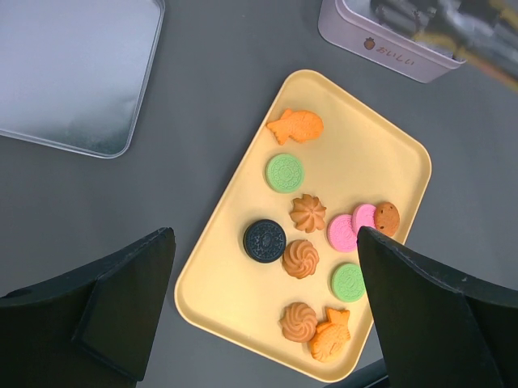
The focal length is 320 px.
- Is the black cookie near x=264, y=240 narrow enough for gripper fingers that max out at 6cm?
= yes
- I need the pink tin near x=388, y=44 at the black cookie near x=264, y=240. Do I move it left or right in the picture?
= left
- Quick one: in the image, is the black cookie near x=264, y=240 down or up from the pink tin near x=388, y=44?
= down
